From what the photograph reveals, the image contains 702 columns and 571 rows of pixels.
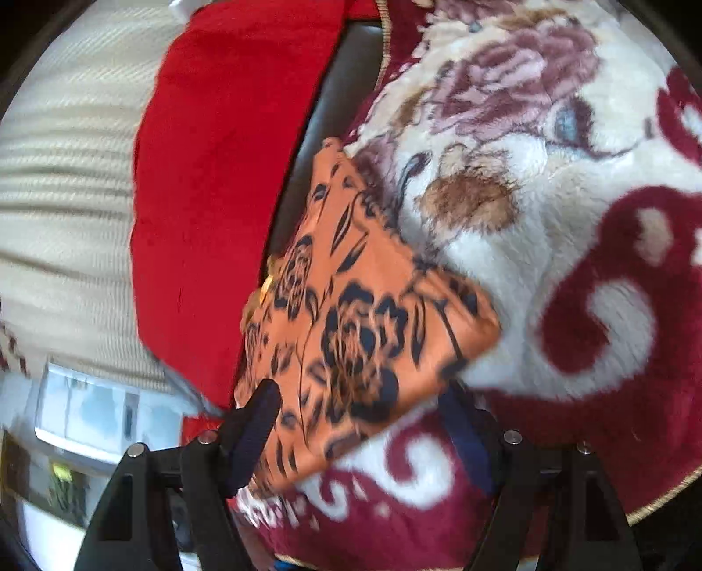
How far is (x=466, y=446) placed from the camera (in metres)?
0.07

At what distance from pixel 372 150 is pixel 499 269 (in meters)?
0.18

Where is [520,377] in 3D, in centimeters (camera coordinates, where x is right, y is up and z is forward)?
(5.6, -2.3, 7.8)

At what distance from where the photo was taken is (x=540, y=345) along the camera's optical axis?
73 mm

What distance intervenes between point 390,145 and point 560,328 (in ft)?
0.60

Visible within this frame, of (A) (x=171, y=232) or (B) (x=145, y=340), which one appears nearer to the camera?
(A) (x=171, y=232)

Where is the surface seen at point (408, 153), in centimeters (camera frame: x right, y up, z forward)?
(3.6, 10.6, 16.0)

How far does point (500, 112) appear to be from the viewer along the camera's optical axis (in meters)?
0.09

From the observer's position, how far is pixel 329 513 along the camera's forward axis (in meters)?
0.16

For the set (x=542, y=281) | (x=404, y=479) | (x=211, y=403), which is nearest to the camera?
(x=542, y=281)

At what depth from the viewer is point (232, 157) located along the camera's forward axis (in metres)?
0.42

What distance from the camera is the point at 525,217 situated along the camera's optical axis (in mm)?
82

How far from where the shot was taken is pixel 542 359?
0.07 meters

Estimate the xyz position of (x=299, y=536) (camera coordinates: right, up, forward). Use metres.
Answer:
(-0.057, -0.227, 0.193)

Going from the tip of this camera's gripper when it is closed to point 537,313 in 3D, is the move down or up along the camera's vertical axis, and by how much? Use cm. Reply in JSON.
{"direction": "up", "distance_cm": 3.5}

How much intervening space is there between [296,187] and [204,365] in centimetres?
65.7

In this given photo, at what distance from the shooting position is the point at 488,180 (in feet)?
0.32

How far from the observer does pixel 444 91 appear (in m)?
0.14

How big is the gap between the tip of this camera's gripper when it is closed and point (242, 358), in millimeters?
646

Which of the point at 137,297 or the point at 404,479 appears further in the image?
the point at 137,297

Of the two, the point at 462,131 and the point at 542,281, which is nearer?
the point at 542,281

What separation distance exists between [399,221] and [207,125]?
20.09 inches

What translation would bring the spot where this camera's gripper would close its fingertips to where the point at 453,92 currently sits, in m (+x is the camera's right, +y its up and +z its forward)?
(0.065, 0.183, 0.001)

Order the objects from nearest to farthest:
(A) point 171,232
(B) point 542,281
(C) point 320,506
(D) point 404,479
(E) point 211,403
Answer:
(B) point 542,281, (D) point 404,479, (C) point 320,506, (A) point 171,232, (E) point 211,403

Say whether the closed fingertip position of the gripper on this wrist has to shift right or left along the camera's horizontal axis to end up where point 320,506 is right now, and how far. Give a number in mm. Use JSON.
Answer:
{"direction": "left", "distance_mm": 29}

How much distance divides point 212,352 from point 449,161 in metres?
0.79

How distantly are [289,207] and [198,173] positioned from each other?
246 millimetres
